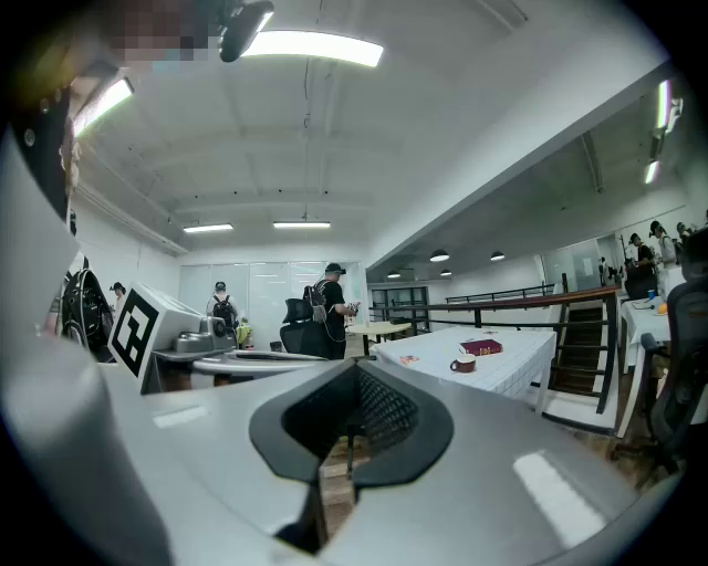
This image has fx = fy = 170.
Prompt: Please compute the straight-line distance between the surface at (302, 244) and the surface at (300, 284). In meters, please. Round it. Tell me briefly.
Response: Around 1.1 m.

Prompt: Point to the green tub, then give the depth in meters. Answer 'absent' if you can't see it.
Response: absent

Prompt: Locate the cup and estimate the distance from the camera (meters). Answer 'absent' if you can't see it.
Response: (462, 363), 0.6 m

